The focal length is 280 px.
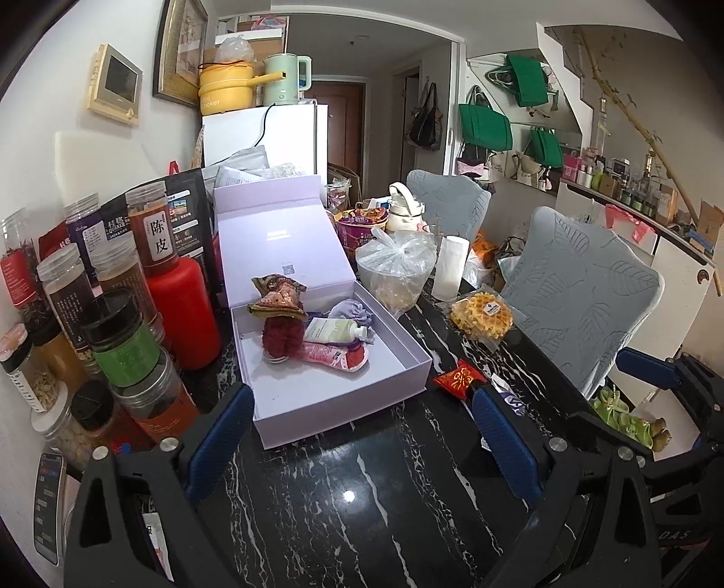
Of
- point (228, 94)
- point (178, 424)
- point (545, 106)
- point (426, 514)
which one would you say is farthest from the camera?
point (545, 106)

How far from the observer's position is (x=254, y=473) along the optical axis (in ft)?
0.816

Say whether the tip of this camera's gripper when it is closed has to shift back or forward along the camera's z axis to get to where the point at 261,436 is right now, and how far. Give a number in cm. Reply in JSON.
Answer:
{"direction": "forward", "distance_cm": 13.2}

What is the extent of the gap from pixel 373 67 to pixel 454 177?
285.4 cm

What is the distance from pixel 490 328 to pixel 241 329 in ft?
1.336

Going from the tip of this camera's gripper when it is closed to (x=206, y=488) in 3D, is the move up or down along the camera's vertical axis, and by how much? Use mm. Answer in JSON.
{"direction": "down", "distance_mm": 20}

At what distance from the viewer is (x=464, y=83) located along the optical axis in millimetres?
1473

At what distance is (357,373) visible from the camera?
0.381m

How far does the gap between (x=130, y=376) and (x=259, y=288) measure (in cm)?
23.5

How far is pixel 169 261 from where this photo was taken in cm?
30.1

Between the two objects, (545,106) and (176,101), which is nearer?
(176,101)

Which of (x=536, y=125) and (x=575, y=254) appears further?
(x=536, y=125)

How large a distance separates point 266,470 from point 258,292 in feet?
0.897

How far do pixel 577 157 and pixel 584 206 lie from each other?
0.348 m

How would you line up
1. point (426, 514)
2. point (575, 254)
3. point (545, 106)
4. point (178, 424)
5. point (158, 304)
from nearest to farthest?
point (426, 514), point (178, 424), point (158, 304), point (575, 254), point (545, 106)

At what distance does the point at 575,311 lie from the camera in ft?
1.757

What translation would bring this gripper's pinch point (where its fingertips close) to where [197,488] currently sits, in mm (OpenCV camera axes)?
(-46, 17, -75)

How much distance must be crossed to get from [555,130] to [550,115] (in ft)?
0.563

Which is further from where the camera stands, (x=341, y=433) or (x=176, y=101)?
(x=176, y=101)

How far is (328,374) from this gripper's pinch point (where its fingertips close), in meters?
0.258

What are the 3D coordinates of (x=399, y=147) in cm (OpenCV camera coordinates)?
(46.8, -191.8, 294.1)

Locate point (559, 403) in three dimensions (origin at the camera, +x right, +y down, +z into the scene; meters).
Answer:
(0.303, 0.148, 0.325)

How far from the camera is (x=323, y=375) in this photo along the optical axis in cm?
37.5

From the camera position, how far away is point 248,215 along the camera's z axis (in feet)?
1.646

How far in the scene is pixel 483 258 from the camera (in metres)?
2.005

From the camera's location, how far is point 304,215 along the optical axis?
534 mm

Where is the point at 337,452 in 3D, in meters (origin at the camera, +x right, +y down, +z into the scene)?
(-0.026, 0.165, 0.281)
